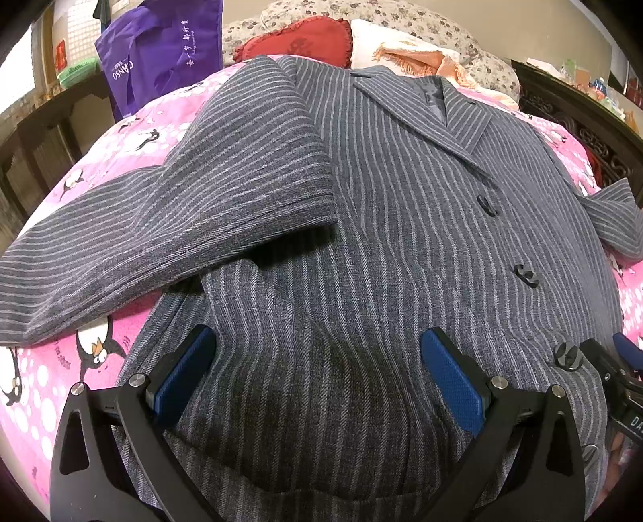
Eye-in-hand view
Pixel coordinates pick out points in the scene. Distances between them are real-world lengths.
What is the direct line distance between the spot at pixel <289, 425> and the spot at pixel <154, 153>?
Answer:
256mm
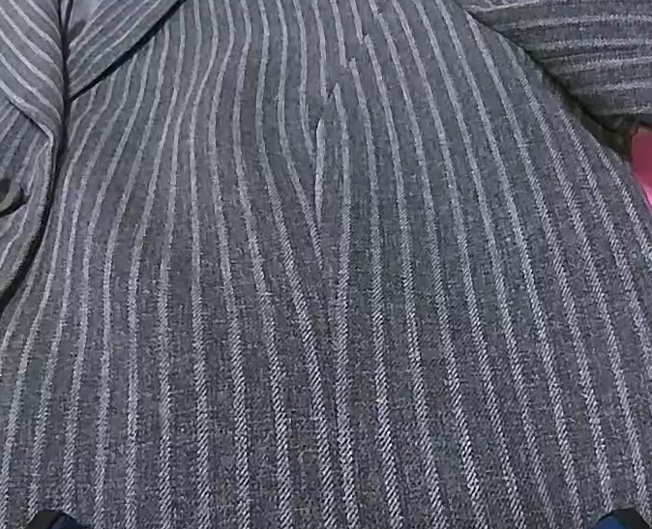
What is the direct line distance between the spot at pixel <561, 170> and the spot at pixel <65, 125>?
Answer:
185mm
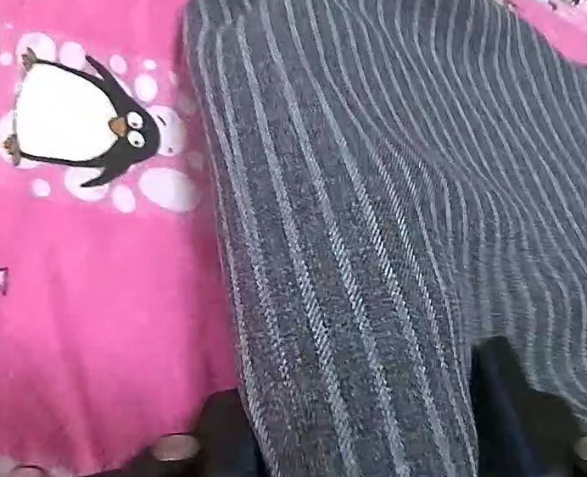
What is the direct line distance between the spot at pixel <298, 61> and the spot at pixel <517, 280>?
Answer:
87mm
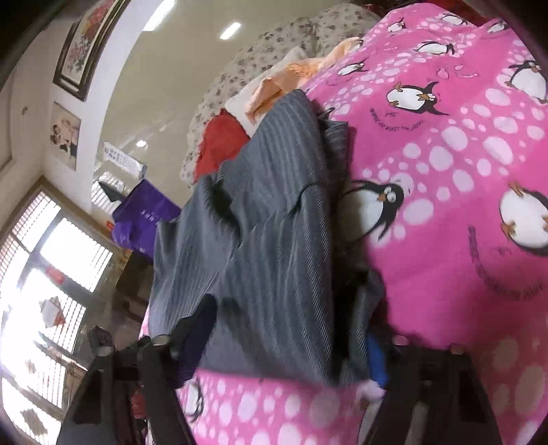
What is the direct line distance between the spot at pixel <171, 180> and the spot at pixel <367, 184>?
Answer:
1722mm
